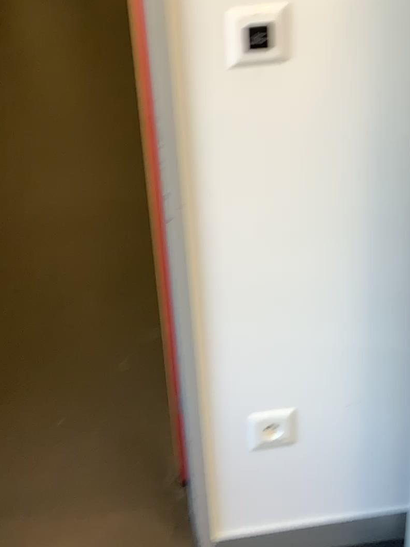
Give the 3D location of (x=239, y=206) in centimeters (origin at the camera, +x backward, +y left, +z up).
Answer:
(-141, -6, 12)

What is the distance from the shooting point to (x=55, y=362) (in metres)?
2.47

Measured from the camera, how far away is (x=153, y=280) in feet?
8.75

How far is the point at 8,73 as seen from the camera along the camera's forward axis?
4798mm

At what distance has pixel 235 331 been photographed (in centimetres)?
155

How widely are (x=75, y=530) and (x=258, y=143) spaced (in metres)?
1.06

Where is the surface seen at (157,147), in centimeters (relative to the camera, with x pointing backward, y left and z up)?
(-139, 8, 21)

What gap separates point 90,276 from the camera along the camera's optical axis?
286 centimetres

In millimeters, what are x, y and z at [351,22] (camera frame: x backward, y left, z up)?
(-1266, -230, 392)

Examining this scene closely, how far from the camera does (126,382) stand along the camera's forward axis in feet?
7.79

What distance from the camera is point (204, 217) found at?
1417mm

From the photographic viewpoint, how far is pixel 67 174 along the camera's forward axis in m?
3.57

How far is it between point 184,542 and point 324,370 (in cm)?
55

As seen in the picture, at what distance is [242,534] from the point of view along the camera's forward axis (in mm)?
1827
